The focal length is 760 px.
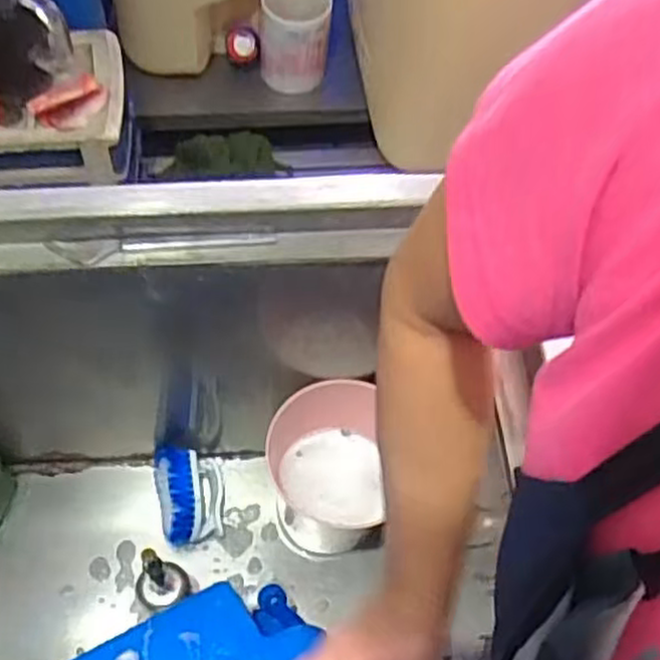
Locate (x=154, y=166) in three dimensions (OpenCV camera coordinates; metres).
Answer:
(-0.207, -0.187, 0.900)

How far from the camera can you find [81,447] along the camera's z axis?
0.875m

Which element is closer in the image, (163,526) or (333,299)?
(333,299)

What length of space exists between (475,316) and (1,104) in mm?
573

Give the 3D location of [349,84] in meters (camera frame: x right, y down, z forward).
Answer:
(0.020, -0.310, 1.031)

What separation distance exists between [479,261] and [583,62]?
0.086m

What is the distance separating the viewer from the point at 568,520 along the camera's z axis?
0.268 metres

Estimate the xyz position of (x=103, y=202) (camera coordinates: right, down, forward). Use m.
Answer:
(-0.162, -0.089, 0.544)

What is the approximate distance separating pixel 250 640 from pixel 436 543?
222 millimetres

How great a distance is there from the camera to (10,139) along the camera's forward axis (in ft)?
2.311

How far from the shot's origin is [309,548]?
2.844ft

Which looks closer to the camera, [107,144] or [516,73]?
[516,73]

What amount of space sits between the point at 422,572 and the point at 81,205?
34.5 centimetres

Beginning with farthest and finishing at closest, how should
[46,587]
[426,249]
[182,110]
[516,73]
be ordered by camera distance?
1. [182,110]
2. [46,587]
3. [426,249]
4. [516,73]

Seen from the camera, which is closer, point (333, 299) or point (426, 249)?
point (426, 249)

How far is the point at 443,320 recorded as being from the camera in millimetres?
433

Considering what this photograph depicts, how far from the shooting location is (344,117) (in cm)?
101.4

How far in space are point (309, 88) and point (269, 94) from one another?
0.053 meters

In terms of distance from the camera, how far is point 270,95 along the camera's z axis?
99.1 cm

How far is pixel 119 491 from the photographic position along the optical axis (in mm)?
883

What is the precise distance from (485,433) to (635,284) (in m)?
0.251

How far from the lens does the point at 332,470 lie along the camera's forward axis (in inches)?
31.31

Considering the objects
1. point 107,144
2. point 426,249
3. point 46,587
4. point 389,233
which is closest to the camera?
point 426,249
